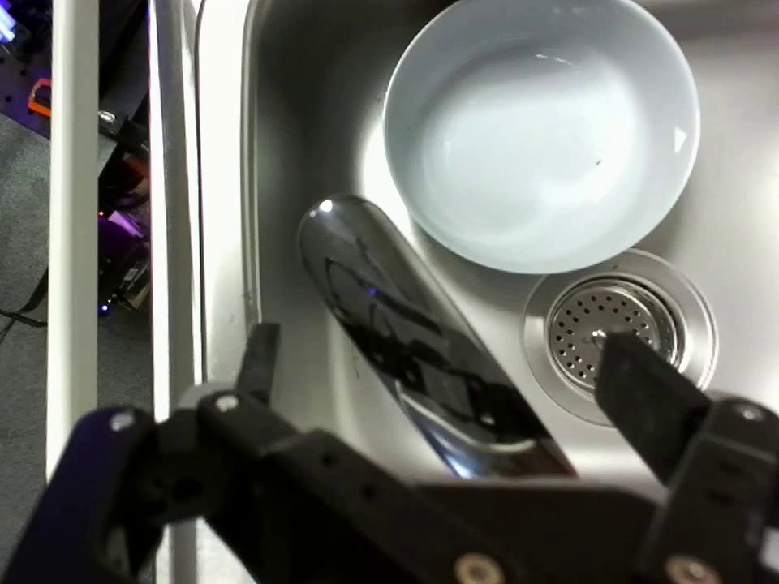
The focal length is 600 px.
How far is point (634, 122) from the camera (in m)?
0.383
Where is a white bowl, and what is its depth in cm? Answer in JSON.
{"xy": [543, 154], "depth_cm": 40.9}
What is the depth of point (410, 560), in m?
0.072
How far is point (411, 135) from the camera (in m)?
0.407
